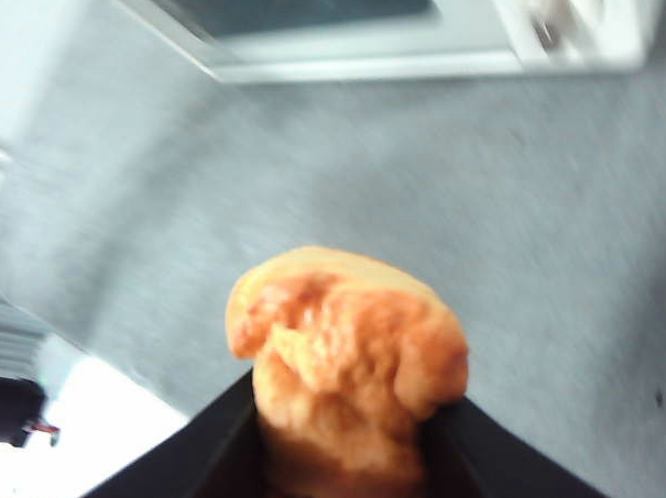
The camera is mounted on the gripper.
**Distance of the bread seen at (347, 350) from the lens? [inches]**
3.3 in

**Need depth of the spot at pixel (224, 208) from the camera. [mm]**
451 mm

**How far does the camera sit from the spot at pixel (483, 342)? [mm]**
283 mm

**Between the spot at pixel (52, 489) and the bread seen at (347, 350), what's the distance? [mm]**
489 mm

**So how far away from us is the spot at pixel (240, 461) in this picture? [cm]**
8.8 cm

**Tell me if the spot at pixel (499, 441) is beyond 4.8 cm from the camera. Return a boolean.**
True

